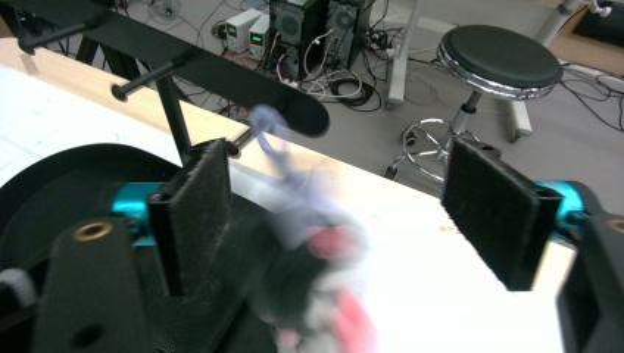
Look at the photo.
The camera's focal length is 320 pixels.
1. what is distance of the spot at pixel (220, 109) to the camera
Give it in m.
About 1.50 m from the camera.
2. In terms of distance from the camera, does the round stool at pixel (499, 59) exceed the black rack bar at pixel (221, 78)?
yes
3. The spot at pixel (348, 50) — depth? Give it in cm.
Estimated at 161 cm.
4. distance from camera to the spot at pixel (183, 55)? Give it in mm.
It's 170 mm away.
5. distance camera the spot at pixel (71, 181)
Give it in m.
That's 0.33 m.
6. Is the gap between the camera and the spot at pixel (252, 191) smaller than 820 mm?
yes
